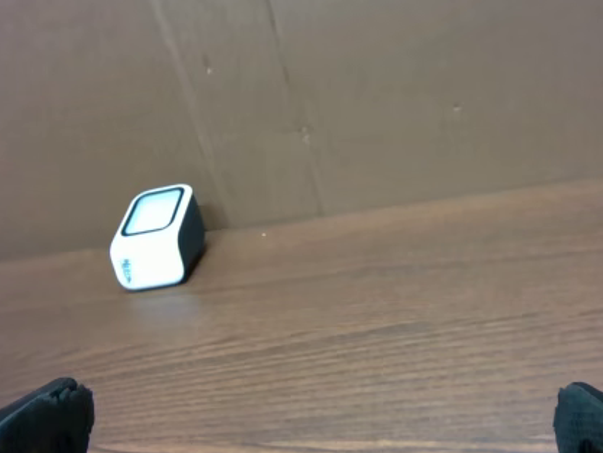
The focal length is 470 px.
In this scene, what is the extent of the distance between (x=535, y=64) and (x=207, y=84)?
396 millimetres

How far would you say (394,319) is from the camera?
1.333 ft

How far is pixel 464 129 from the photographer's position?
557mm

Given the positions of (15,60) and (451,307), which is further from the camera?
(15,60)

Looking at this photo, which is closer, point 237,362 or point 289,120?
point 237,362

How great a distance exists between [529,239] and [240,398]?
0.32 metres

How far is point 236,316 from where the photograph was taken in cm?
48.0

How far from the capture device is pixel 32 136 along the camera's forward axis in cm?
72.6

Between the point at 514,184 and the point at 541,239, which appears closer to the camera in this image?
the point at 541,239

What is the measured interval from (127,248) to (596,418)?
555mm

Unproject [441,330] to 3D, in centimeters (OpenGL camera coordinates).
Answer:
(11.5, -8.5, -37.6)

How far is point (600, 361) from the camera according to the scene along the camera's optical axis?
0.30 m

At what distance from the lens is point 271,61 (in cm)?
58.0

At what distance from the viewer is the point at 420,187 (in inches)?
23.84

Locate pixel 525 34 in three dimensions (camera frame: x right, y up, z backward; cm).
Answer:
(24.5, 21.0, -49.5)

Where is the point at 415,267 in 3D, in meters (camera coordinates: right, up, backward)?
(0.117, -0.041, -0.472)

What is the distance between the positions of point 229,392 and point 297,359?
6.0 centimetres

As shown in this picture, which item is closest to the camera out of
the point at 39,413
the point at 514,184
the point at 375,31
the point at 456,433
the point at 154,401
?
the point at 39,413

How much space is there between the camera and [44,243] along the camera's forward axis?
82.5cm

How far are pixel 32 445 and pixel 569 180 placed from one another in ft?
2.00

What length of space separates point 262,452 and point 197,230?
0.36m

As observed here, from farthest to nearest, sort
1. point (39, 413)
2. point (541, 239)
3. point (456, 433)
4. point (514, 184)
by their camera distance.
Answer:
point (514, 184), point (541, 239), point (456, 433), point (39, 413)

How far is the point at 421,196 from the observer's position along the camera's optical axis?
0.61 meters
